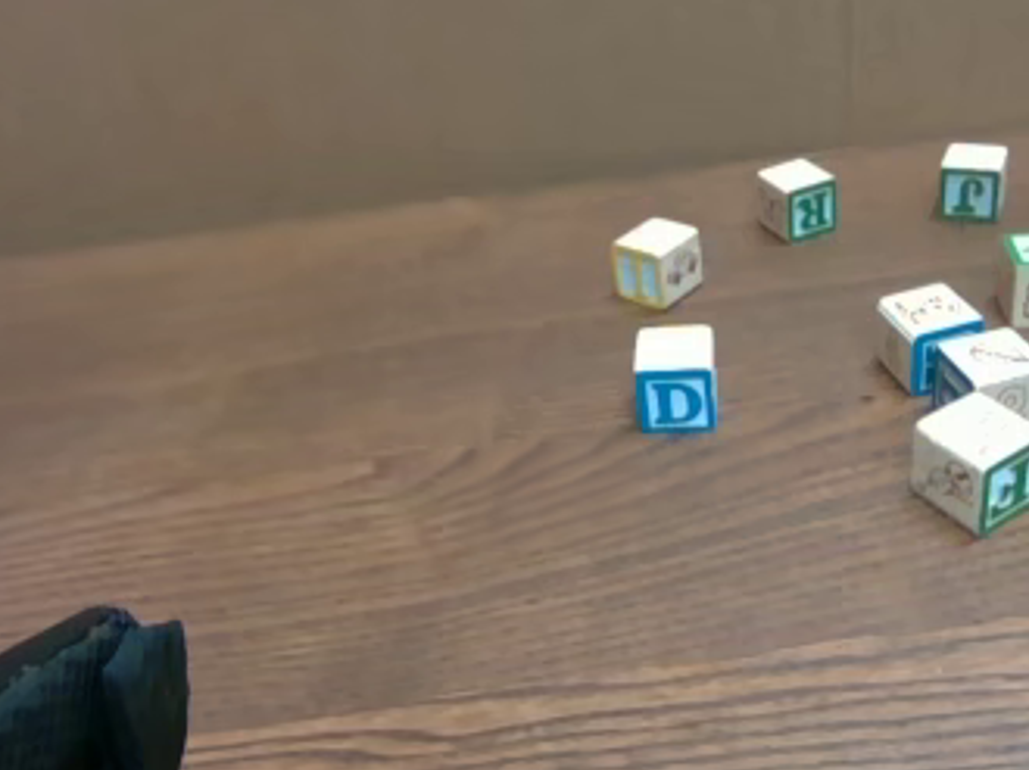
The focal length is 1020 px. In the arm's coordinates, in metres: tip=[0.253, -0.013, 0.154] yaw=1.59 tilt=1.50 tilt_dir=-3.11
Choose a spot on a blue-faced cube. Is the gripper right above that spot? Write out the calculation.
Blue-faced cube: pixel (924, 313)
Going straight down, the gripper lands: below the image
Gap right in the image ≈ 0.095 m
Gap up in the image ≈ 0.276 m
Image right, in the arm's axes = (cos(yaw), sin(yaw)) = (cos(1.59), sin(1.59)) = (-0.019, 1.000)
Image up, in the arm's axes = (-sin(yaw), cos(yaw)) = (-1.000, -0.019)
Move = gap right × image right + gap up × image up = 0.095 × (-0.019, 1.000) + 0.276 × (-1.000, -0.019) = (-0.278, 0.090) m
Goal = tip + move = (0.253, -0.013) + (-0.278, 0.090) = (-0.025, 0.077) m
Length of the move = √((-0.278)² + 0.090²) = 0.292 m
Lined up (within 0.02 m)? 0.292 ≥ 0.02, so no
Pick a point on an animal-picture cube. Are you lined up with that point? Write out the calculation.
Animal-picture cube: pixel (675, 350)
Going straight down, the gripper lands: below the image
Gap right in the image ≈ -0.002 m
Gap up in the image ≈ 0.260 m
Image right, in the arm's axes = (cos(yaw), sin(yaw)) = (cos(1.59), sin(1.59)) = (-0.019, 1.000)
Image up, in the arm's axes = (-sin(yaw), cos(yaw)) = (-1.000, -0.019)
Move = gap right × image right + gap up × image up = -0.002 × (-0.019, 1.000) + 0.260 × (-1.000, -0.019) = (-0.260, -0.007) m
Goal = tip + move = (0.253, -0.013) + (-0.260, -0.007) = (-0.007, -0.020) m
Length of the move = √((-0.260)² + (-0.007)²) = 0.260 m
Lined up (within 0.02 m)? 0.260 ≥ 0.02, so no
